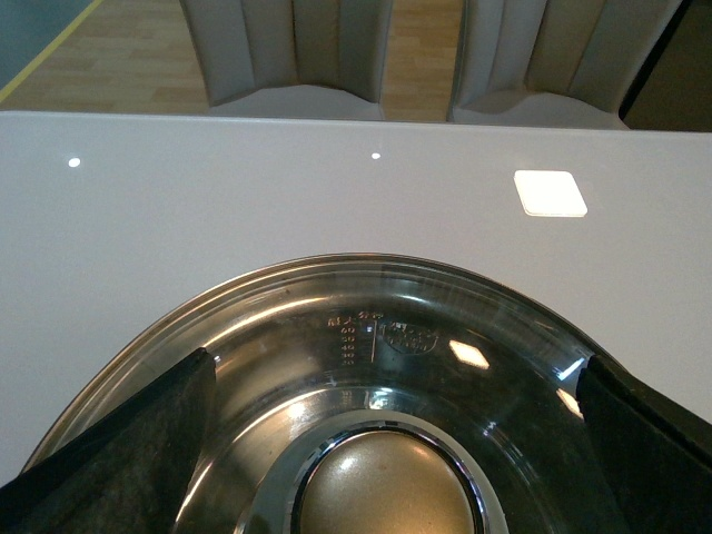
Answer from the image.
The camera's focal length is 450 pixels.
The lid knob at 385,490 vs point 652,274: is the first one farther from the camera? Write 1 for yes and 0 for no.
0
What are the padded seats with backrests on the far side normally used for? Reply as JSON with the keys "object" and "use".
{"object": "chair", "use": "sitting on"}
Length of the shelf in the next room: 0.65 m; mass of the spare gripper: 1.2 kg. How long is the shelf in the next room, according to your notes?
0.65 m
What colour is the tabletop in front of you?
White or light grey
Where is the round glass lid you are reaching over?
The glass lid is on the table, between your gripper fingers.
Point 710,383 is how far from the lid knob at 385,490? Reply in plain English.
The distance separating the lid knob at 385,490 and point 710,383 is roughly 14.6 inches.
